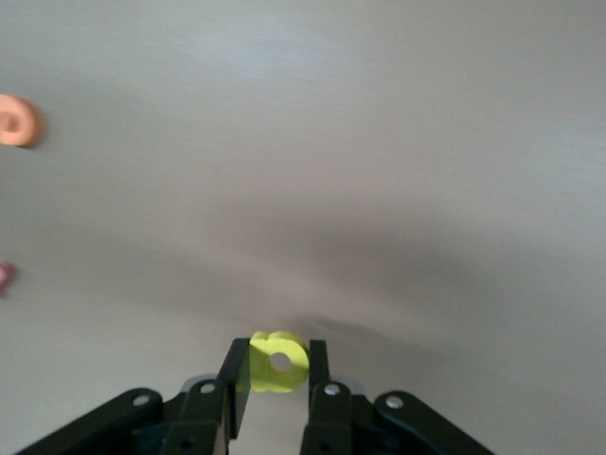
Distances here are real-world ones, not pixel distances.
The Euclidean distance from the spot at pixel (412, 385) to the spot at pixel (573, 321) measures 9.5cm.
The z-distance from the camera to the spot at pixel (563, 152) is 18.1cm.
When the spot at pixel (53, 318) and the spot at pixel (454, 107) are compared by camera distance, the farther is the spot at pixel (53, 318).
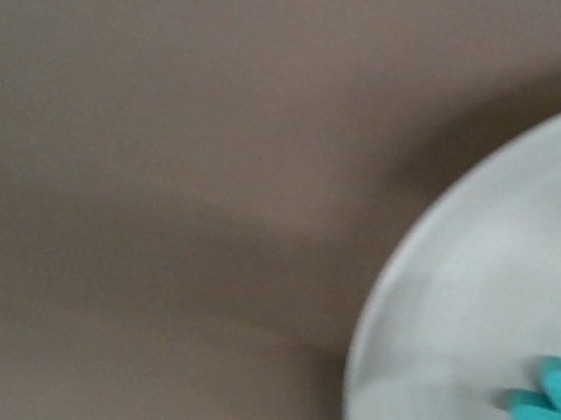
The Euclidean distance from the spot at pixel (18, 36) to the spot at pixel (326, 180) measures 9.5cm.
The z-distance from the camera to the spot at pixel (57, 193) is 21.8cm.
When the spot at pixel (558, 54) and the spot at pixel (150, 365) are compared by camera distance, the farther is the spot at pixel (150, 365).
